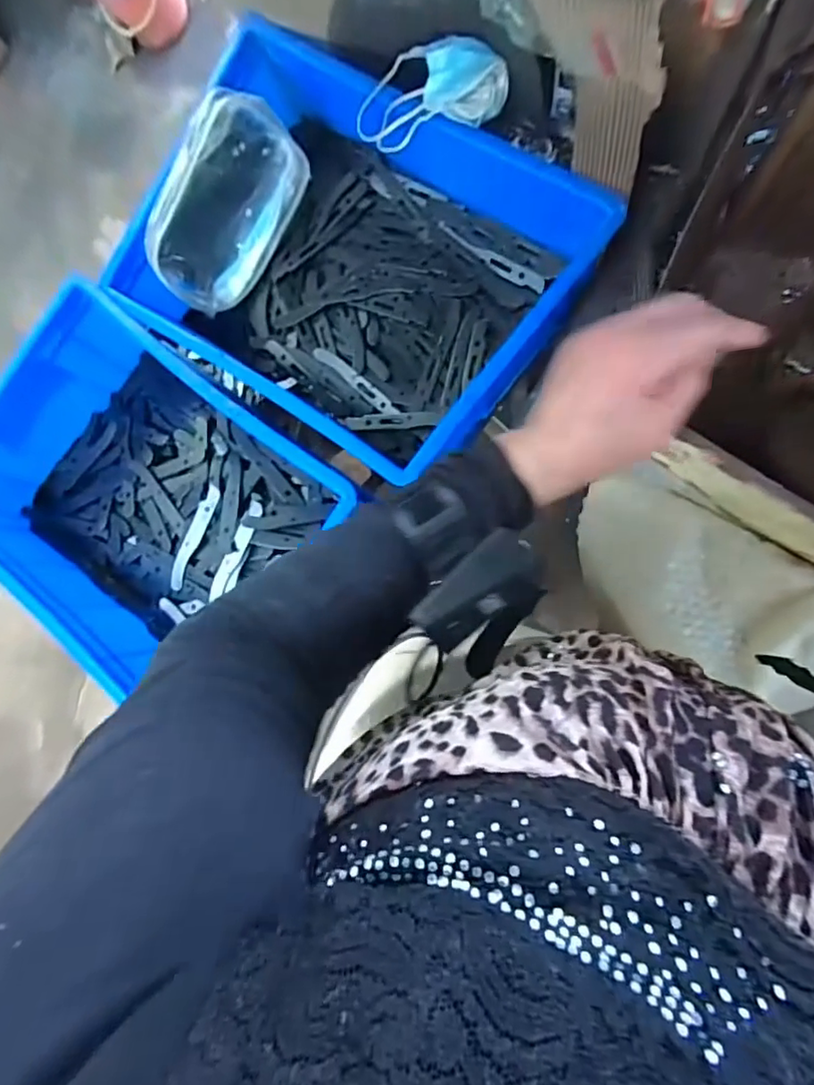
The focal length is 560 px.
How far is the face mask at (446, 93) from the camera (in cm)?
48.2
